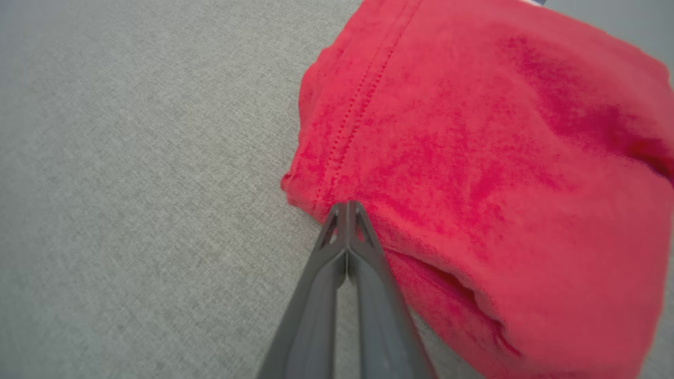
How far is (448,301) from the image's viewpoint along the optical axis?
0.09 m

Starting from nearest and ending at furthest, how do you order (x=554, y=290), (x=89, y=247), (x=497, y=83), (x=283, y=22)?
(x=554, y=290) < (x=497, y=83) < (x=89, y=247) < (x=283, y=22)

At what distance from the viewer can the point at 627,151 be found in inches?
3.78

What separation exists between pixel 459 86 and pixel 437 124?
0.02m

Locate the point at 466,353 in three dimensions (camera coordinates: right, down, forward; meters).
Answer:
(0.046, 0.058, 0.089)

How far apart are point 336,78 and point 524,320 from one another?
0.11 m

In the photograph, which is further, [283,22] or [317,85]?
[283,22]

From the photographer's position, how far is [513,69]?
10.2 cm

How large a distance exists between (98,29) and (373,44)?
26.6 centimetres

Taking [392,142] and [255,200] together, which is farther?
[255,200]

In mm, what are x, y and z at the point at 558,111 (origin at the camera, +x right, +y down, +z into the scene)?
(88, -30, 100)

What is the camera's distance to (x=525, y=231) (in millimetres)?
88

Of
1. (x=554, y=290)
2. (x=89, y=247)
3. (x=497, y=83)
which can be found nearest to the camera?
(x=554, y=290)

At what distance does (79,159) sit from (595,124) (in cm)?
27.0

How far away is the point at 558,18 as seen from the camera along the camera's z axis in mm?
117

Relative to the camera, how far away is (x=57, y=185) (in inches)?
5.99

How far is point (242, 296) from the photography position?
11.6cm

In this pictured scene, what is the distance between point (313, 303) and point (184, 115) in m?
0.15

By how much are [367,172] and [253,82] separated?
117 mm

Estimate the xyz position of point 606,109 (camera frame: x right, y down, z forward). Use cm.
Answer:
(10.2, -3.0, 9.4)

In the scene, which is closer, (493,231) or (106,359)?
(493,231)

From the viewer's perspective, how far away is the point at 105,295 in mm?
123

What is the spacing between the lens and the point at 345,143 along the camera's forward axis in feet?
0.34
